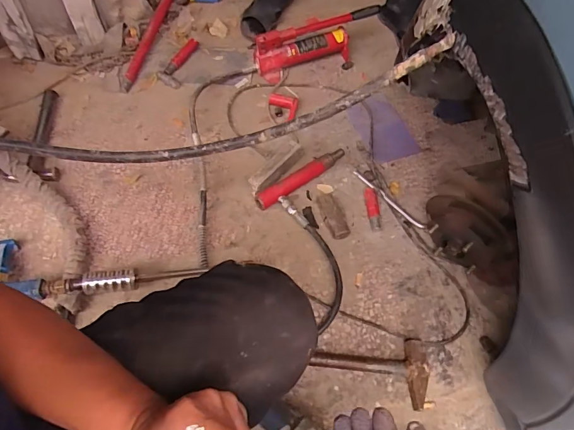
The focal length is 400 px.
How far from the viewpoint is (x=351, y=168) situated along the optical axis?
1029 millimetres

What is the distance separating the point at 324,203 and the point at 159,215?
39.0cm

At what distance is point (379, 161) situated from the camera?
1050mm

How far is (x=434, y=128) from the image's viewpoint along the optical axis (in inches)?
44.16

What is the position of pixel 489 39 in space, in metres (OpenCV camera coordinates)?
(0.253, -0.220, 0.501)

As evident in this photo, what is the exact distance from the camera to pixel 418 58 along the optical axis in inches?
22.73

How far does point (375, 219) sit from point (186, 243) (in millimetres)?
442

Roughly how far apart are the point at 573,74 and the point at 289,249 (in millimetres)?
648

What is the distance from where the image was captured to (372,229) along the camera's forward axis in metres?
0.941

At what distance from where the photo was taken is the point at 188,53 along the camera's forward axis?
1.239 meters

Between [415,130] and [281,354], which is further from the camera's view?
[415,130]

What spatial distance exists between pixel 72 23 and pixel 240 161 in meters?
0.687

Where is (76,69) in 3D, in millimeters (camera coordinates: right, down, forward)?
(-632, -435, 1199)

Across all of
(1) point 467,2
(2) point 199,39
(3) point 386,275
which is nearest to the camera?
(1) point 467,2

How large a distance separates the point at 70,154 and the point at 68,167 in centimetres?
39.2

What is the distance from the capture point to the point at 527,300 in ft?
1.620

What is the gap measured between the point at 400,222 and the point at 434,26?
0.461 meters

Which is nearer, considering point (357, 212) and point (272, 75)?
point (357, 212)

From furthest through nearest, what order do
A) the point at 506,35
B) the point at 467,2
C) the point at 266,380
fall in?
the point at 467,2
the point at 506,35
the point at 266,380

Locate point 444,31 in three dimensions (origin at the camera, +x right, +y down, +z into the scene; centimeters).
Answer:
(22.8, -26.6, 57.9)

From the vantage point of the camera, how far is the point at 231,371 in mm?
404

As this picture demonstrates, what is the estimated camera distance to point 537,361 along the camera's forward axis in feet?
1.693

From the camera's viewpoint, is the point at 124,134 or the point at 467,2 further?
the point at 124,134
